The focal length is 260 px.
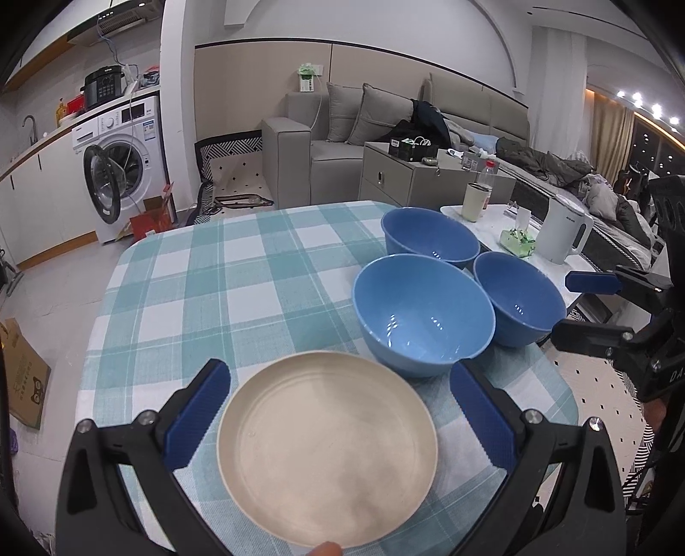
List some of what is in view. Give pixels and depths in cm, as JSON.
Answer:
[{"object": "cream plates", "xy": [327, 449], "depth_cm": 22.5}, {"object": "checked table", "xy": [192, 299], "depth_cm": 36.7}]

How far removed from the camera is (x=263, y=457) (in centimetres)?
20.8

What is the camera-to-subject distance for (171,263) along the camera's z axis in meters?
0.431

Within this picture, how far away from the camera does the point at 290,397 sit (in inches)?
10.17

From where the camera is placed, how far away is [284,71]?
145.0 centimetres

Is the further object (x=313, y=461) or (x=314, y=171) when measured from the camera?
(x=314, y=171)

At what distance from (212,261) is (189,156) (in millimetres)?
1376

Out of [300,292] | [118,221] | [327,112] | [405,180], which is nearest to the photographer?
[300,292]

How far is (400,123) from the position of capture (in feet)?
5.026

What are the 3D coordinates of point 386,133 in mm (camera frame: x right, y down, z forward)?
(314, -1037, 1568)

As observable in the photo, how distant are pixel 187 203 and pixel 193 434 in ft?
5.623

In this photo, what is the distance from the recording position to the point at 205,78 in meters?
1.266

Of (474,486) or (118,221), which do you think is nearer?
(474,486)

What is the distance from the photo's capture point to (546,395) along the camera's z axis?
26.8cm

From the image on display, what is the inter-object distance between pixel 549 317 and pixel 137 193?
1855 millimetres

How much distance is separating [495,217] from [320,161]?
0.945 metres

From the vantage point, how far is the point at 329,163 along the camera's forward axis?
4.440 feet

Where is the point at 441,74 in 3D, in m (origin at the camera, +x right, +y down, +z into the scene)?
(0.957, -1.995, 1.761)
